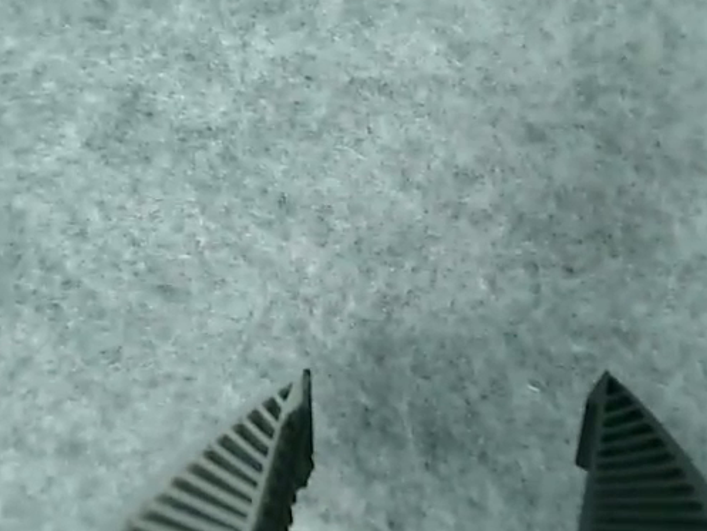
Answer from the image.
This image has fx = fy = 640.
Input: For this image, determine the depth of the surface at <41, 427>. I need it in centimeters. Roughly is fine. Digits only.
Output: 15
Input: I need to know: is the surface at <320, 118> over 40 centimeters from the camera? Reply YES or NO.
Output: NO.
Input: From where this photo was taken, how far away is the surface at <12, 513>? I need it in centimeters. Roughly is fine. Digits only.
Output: 15
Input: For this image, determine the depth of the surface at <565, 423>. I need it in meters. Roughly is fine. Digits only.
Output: 0.15
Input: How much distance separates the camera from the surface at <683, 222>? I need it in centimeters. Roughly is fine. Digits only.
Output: 16
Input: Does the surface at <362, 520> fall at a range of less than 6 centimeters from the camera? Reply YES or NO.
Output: NO.
